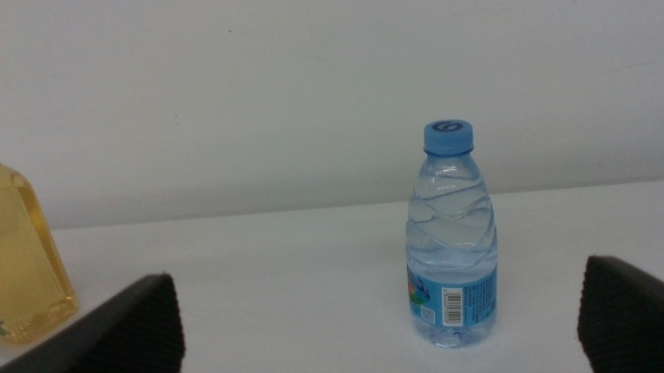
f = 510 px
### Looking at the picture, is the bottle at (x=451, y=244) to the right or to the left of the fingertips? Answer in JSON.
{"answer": "right"}

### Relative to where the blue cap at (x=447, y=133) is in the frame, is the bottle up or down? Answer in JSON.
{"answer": "down"}

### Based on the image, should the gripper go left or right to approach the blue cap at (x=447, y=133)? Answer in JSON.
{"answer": "right"}

